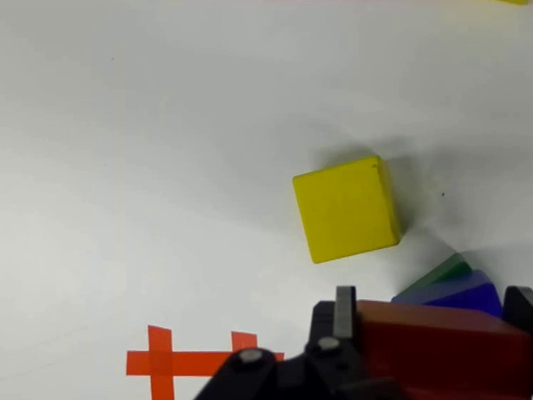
Operator: In a 1x2 grid whose cells are indexed by increasing x, which cell contains the green block at (454, 268), column 0 or column 1?
Robot: column 1
Operator: Which side of the yellow cube at (344, 193), right or left in the camera view, faces away from the green block at (454, 268)?
Robot: left
